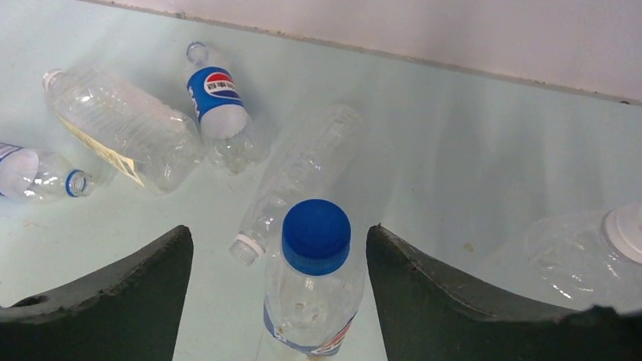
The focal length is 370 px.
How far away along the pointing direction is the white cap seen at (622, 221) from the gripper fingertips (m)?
0.025 metres
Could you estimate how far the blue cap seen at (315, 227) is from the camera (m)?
0.157 metres
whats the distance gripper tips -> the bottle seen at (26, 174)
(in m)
0.379 metres
